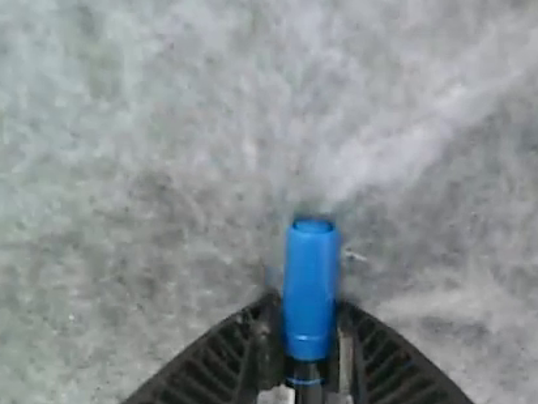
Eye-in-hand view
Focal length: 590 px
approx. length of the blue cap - 3 centimeters
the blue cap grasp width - 1 centimeter
